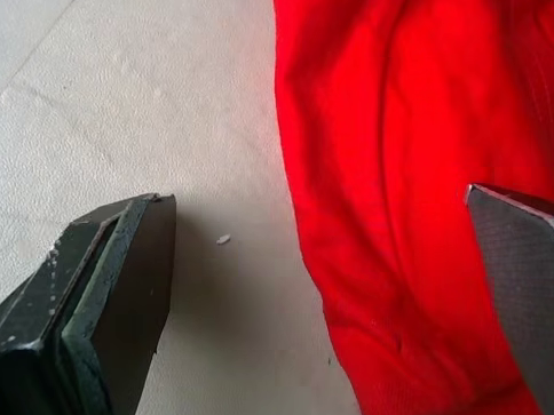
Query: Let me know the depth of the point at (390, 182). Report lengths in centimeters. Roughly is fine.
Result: around 11cm
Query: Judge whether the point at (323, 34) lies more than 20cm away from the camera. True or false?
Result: false
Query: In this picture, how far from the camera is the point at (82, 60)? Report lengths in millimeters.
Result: around 114mm
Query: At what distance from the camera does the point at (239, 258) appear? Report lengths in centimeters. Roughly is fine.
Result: around 11cm
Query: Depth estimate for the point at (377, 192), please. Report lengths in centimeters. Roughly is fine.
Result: around 11cm
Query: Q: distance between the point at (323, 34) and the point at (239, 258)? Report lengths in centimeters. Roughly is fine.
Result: around 6cm
